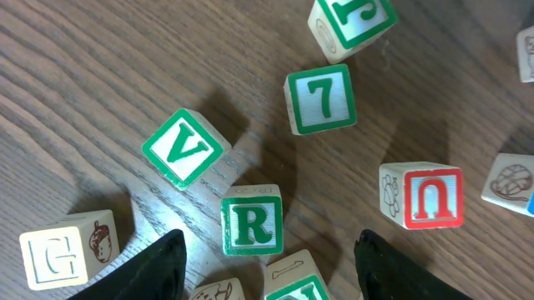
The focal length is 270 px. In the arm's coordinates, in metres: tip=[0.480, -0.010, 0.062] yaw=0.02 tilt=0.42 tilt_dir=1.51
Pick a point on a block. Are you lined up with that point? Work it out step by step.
Block: at (186, 147)
Spot straight below the gripper: (264, 215)
Offset right in the picture ≈ -0.038 m
Offset up in the picture ≈ 0.034 m
Picture right, in the arm's axes = (cos(yaw), sin(yaw)) = (cos(0.02), sin(0.02)) = (1.000, 0.020)
Picture up, in the arm's axes = (-sin(yaw), cos(yaw)) = (-0.020, 1.000)
Move = offset right * picture right + offset up * picture up = -0.038 * (1.000, 0.020) + 0.034 * (-0.020, 1.000) = (-0.039, 0.033) m
Target = tip + move = (0.480, -0.010) + (-0.039, 0.033) = (0.441, 0.023) m
Length of the move = sqrt((-0.039)^2 + 0.033^2) = 0.051 m
Lined up (within 0.02 m)? 0.051 >= 0.02, so no
